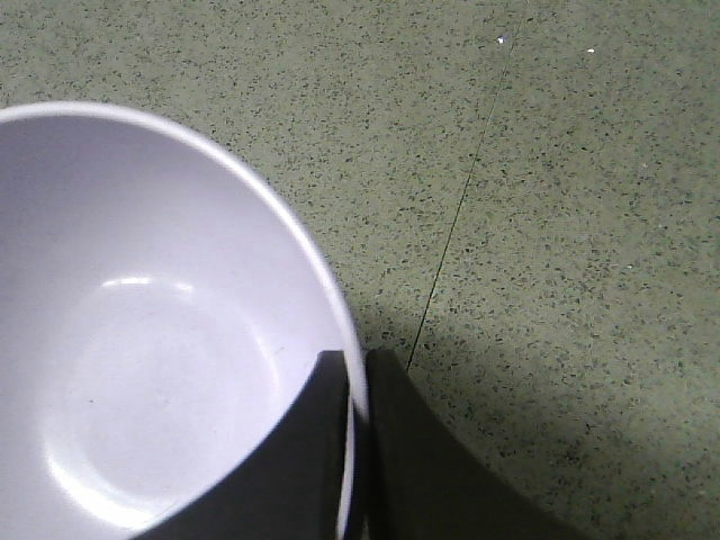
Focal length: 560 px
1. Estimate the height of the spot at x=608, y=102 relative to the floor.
~0 millimeters
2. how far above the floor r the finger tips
~164 millimeters
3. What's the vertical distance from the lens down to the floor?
~284 millimeters
